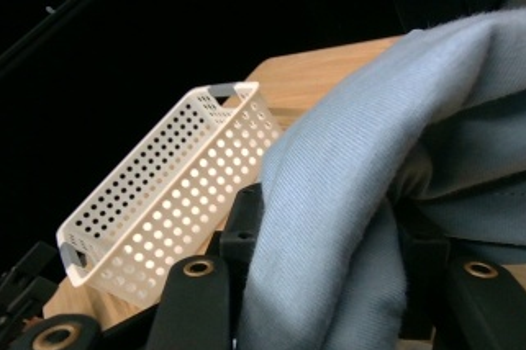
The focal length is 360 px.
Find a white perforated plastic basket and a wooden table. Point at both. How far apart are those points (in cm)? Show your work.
White perforated plastic basket: pixel (171, 197), depth: about 37.6 cm
Wooden table: pixel (312, 74), depth: about 55.2 cm
Difference in the image plane: about 25.1 cm
Depth difference = 55.2 - 37.6 = 17.6 cm
Total distance = sqrt(difference in the image plane^2 + depth difference^2) = sqrt(25.1^2 + 17.6^2) = 30.7 cm
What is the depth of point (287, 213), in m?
0.070
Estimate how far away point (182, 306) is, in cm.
6.2
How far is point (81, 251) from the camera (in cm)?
46.5
